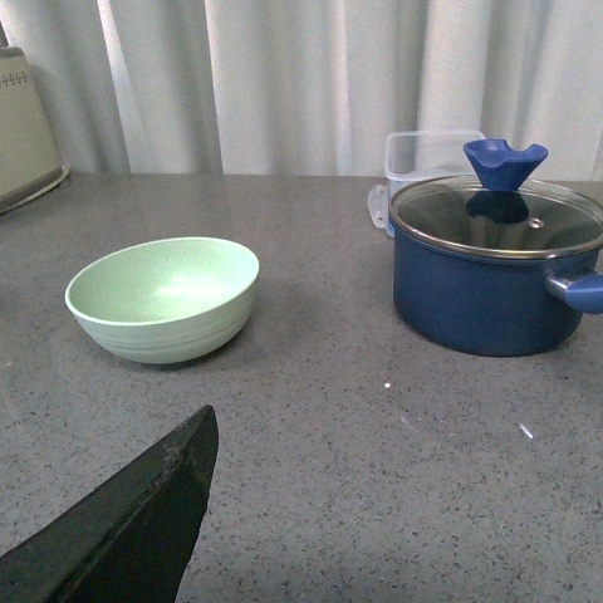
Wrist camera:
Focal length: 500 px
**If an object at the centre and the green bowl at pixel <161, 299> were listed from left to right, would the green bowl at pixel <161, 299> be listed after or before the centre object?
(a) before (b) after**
(a) before

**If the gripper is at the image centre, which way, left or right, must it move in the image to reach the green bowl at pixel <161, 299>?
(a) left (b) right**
(a) left

